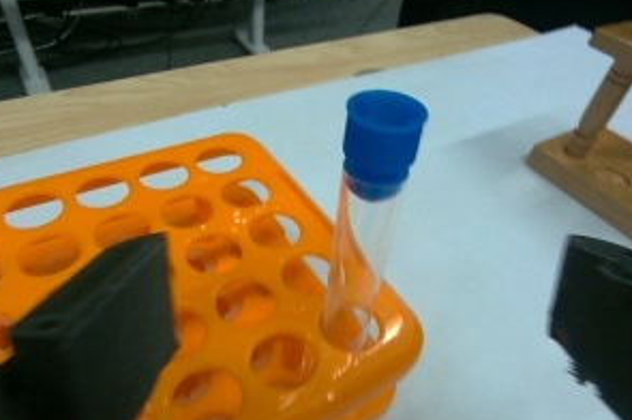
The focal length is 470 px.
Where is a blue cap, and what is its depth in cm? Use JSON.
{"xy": [382, 142], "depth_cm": 9.0}
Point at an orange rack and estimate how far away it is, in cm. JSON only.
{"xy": [219, 251], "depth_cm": 15.4}
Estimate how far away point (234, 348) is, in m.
0.129
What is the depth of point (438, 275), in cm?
22.1
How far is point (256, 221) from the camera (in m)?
0.165
